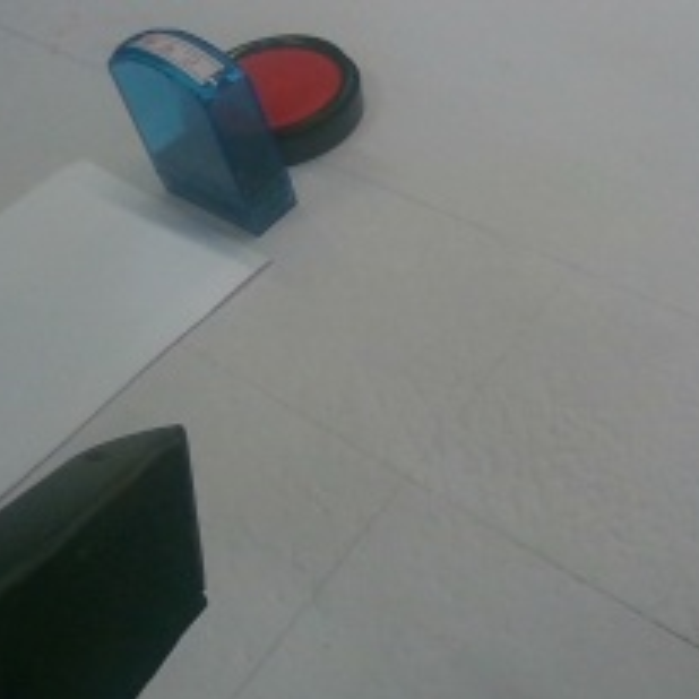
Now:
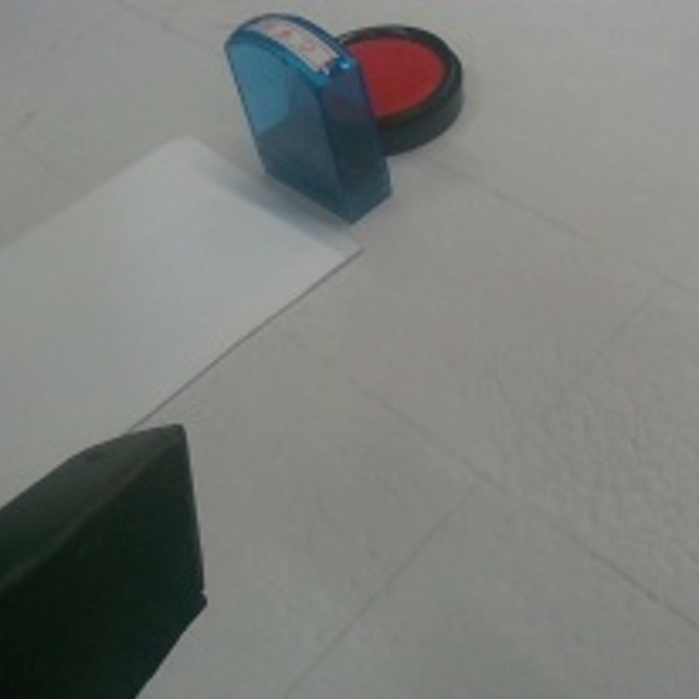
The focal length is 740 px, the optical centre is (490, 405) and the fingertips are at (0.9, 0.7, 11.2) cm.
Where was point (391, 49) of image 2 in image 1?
[287, 58]
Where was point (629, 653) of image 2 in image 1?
[560, 637]
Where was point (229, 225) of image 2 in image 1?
[130, 247]
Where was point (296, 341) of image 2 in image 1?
[208, 357]
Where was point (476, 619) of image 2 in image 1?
[406, 619]
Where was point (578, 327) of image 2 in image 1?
[491, 320]
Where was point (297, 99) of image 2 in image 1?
[188, 114]
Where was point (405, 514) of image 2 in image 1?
[328, 521]
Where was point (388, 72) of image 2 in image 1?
[284, 82]
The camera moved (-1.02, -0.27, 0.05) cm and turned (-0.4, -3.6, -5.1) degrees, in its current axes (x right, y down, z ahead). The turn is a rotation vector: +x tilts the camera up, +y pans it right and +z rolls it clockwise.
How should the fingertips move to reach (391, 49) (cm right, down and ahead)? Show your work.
In image 1: (287, 58)
Lens distortion: small
With the camera's turn undone = (287, 58) rotated by (0.4, 3.6, 5.1) degrees = (367, 42)
Parallax in x = 367 - 391 = -24 px
Pixels from centre = 367 - 490 = -123 px
Depth = (focal length · move right - pixels from centre · move ahead) / parallax = (740 · (-1.02) - (-123) · 0.05) / (-24) = (-754.8 - (-6.15)) / (-24) = -748.65 / (-24) = 31.2 cm
Right of the camera = (x - centre x) · depth / focal length = (391 - 490) · 31.2 / 740 = -4.2 cm
Down from the camera = (y - centre y) · depth / focal length = (49 - 405) · 31.2 / 740 = -15.0 cm
Offset = (right, down, depth) - fingertips = (-4.2, -15.0, 31.2) - (0.9, 0.7, 11.2) = (-5.1, -15.7, 20.0) cm
Would the fingertips close on that exact spot? no
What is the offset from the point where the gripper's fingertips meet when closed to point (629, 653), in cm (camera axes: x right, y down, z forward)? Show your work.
In image 1: (560, 637)
Lens distortion: small
With the camera's turn undone = (560, 637) rotated by (0.4, 3.6, 5.1) degrees = (586, 640)
Parallax in x = 586 - 629 = -43 px
Pixels from centre = 586 - 490 = 96 px
Depth = (focal length · move right - pixels from centre · move ahead) / parallax = (740 · (-1.02) - 96 · 0.05) / (-43) = (-754.8 - 4.8) / (-43) = -759.6 / (-43) = 17.7 cm
Right of the camera = (x - centre x) · depth / focal length = (629 - 490) · 17.7 / 740 = 3.3 cm
Down from the camera = (y - centre y) · depth / focal length = (653 - 405) · 17.7 / 740 = 5.9 cm
Offset = (right, down, depth) - fingertips = (3.3, 5.9, 17.7) - (0.9, 0.7, 11.2) = (2.4, 5.2, 6.5) cm
Would the fingertips close on that exact spot? no
